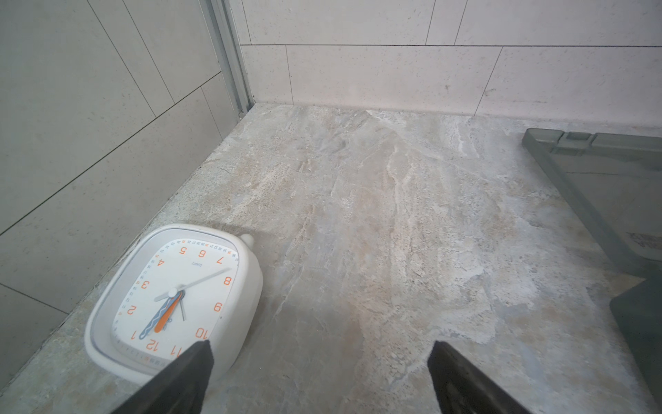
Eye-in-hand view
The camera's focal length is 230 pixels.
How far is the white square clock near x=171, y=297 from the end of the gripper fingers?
Looks like 11.0 centimetres.
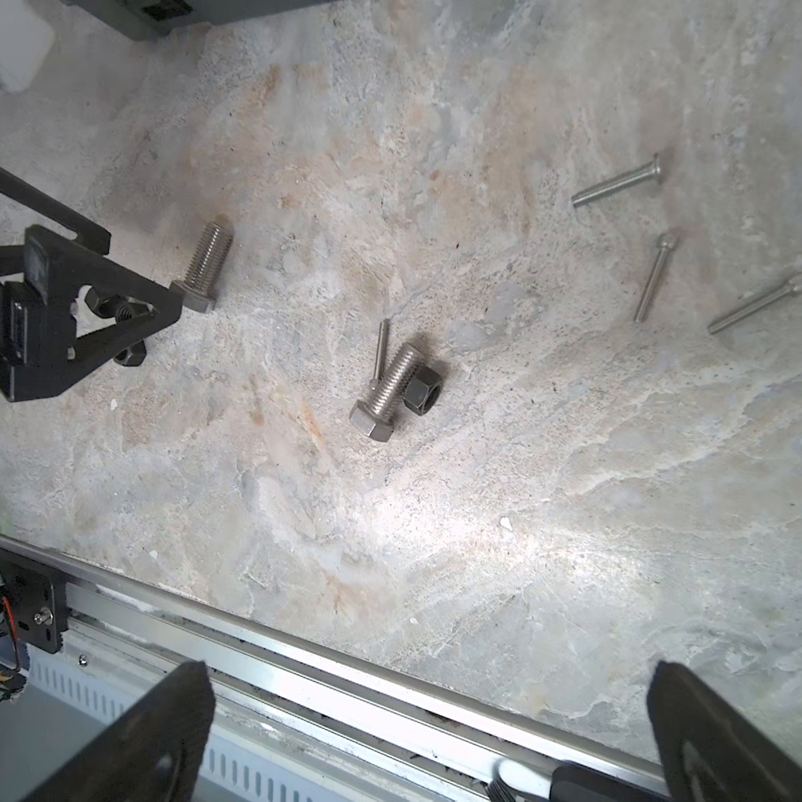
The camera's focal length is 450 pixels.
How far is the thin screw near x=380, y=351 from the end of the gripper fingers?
Looks like 18.1 centimetres.
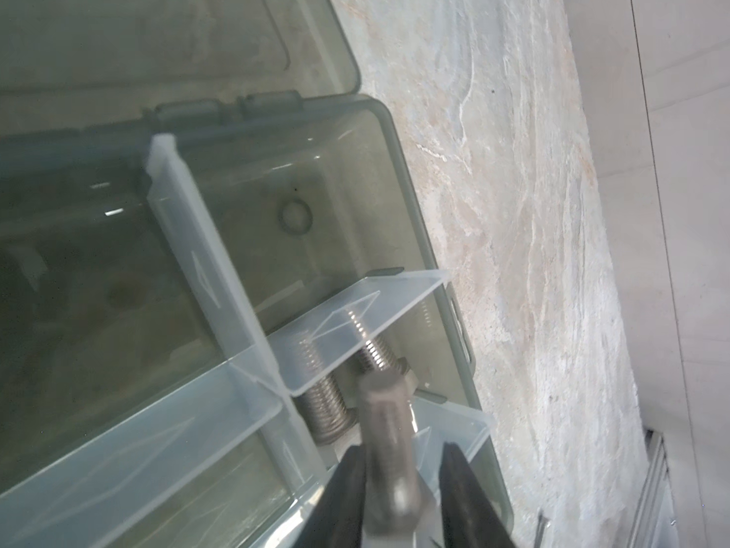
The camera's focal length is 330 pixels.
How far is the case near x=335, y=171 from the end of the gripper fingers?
Looks like 11.7 centimetres.
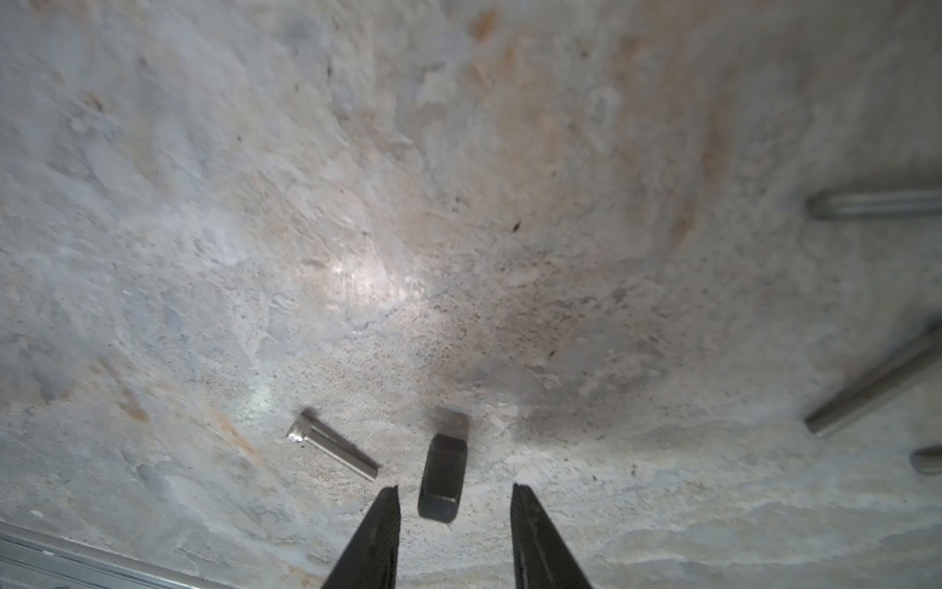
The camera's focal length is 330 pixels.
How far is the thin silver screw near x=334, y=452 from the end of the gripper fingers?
Looks like 4.7 centimetres.
